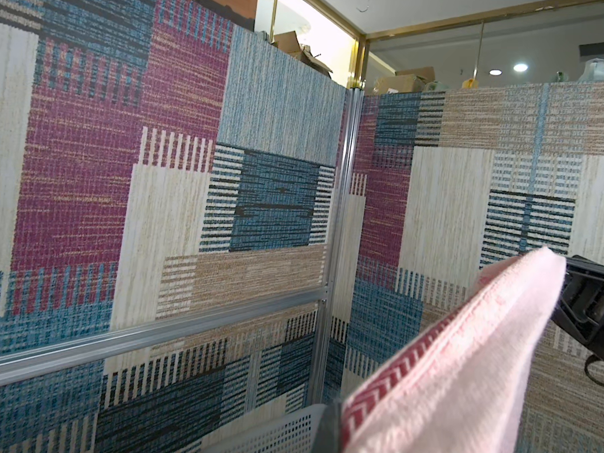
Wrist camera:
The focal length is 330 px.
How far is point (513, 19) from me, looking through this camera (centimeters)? roughly 217.1 centimeters
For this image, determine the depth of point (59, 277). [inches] roughly 22.2 inches
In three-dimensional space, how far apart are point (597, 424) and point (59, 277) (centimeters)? roughly 94.3 centimeters
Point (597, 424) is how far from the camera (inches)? roughly 23.0 inches
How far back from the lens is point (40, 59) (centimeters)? roughly 47.6 centimeters
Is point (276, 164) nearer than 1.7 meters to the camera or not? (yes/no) yes
